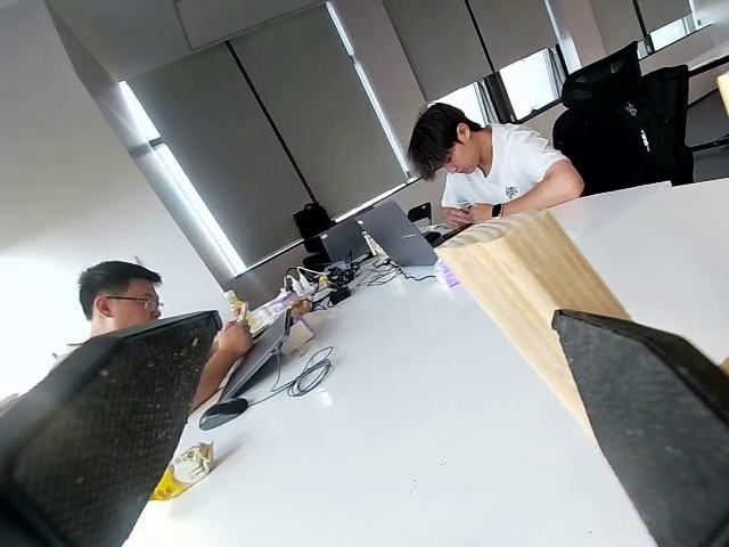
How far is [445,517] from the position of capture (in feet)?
0.938

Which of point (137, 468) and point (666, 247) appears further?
point (666, 247)

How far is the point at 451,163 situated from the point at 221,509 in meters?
1.069

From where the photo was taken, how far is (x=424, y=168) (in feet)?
3.650

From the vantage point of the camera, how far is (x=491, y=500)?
0.924 ft

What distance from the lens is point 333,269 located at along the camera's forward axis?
1.399 metres

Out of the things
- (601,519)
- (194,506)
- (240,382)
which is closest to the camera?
(601,519)

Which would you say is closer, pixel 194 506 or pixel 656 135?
pixel 194 506

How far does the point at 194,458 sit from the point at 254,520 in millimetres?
189

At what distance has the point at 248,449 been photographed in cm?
54.2

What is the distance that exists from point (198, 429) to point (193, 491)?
0.240 m

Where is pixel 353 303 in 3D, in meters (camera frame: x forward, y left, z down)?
(1.046, 0.070, 0.023)

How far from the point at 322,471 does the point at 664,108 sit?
4.875ft

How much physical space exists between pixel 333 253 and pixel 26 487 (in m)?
1.625

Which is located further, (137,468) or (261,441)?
(261,441)

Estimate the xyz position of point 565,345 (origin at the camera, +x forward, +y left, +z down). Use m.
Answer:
(0.086, -0.047, 0.012)

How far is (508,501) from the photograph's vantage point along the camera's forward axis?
10.78 inches

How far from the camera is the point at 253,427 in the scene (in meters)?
0.602

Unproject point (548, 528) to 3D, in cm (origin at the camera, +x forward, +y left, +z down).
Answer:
(24.3, -12.0, 16.3)

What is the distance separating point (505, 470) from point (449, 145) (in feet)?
3.315

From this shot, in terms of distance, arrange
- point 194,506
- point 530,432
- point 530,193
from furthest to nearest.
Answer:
point 530,193, point 194,506, point 530,432

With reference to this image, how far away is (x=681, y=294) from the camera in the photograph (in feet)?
1.297

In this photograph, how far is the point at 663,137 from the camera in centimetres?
113.3
